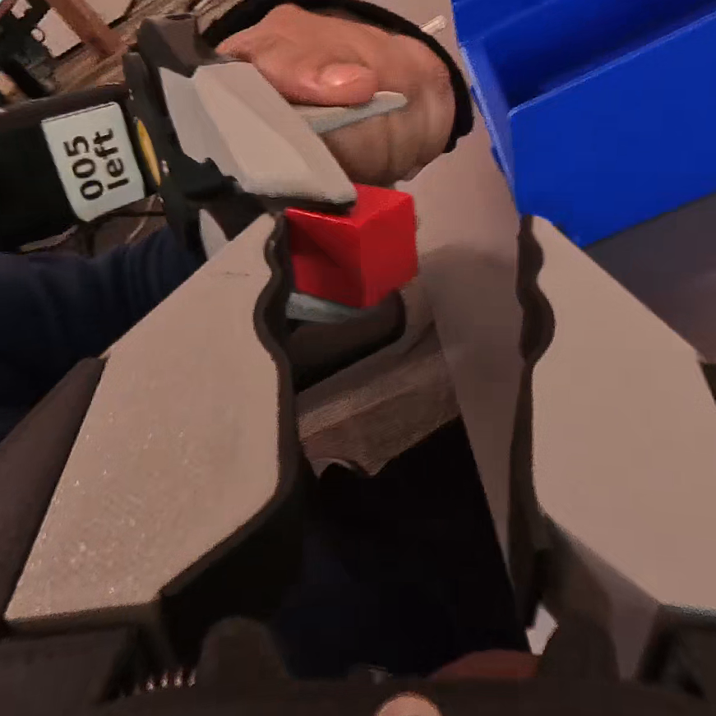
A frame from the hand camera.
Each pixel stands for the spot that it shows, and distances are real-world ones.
Question: What distance separates pixel (442, 435) from pixel (94, 20)?
Answer: 5.324 m

Question: What's nearer the camera in this picture, pixel (94, 20) or pixel (497, 19)?
Answer: pixel (497, 19)

Question: distance from camera to pixel (145, 44)?
Answer: 0.202 m

Question: Tell me if pixel (662, 507) is beyond 0.2 m from the camera.
Answer: no

Question: Compared with pixel (471, 210), is pixel (442, 435) closer to the camera?
Answer: no

